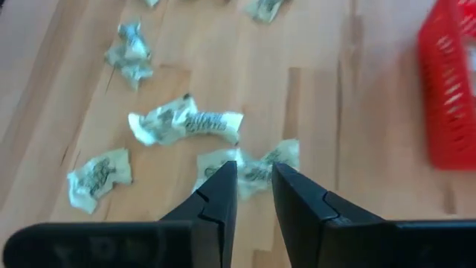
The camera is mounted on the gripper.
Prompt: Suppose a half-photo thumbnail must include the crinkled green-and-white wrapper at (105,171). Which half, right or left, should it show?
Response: Left.

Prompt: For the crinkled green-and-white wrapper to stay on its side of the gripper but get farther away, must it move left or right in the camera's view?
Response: Left.

